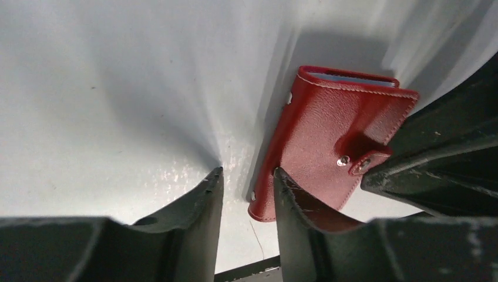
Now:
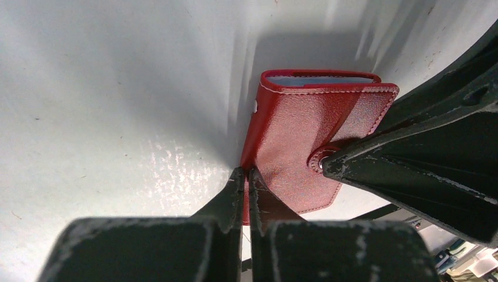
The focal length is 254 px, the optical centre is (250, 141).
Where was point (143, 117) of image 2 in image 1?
[184, 98]
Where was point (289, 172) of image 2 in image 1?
[309, 170]
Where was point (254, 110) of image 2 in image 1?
[288, 102]
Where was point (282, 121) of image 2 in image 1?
[312, 116]
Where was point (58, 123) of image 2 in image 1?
[107, 92]
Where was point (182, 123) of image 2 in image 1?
[217, 108]
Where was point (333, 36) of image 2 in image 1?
[365, 42]
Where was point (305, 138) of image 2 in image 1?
[329, 137]
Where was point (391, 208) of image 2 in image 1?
hidden
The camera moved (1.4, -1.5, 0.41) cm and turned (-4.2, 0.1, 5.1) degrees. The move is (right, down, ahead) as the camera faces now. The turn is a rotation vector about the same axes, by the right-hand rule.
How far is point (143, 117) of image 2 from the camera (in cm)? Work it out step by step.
In image 1: (184, 98)
Lens distortion: small
Without the rotation = (184, 98) rotated by (4.2, -0.1, -5.1) degrees = (178, 85)
Parallax in x = 178 − 143 = 35 px
Pixels from centre = 178 − 250 = -72 px
Depth = (focal length × move right − pixels from centre × move ahead) ÷ parallax = (254 × 1.4 − (-72) × 0.41) ÷ 35 = (355.6 − (-29.52)) ÷ 35 = 385.12 ÷ 35 = 11.0 cm
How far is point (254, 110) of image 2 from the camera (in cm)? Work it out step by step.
In image 1: (288, 102)
Lens distortion: small
Without the rotation = (288, 102) rotated by (4.2, -0.1, -5.1) degrees = (284, 79)
Parallax in y = 79 − 110 = -31 px
Pixels from centre = 79 − 141 = -62 px
Depth = (focal length × move down − pixels from centre × move ahead) ÷ parallax = (254 × (-1.5) − (-62) × 0.41) ÷ (-31) = (-381 − (-25.42)) ÷ (-31) = -355.58 ÷ (-31) = 11.5 cm
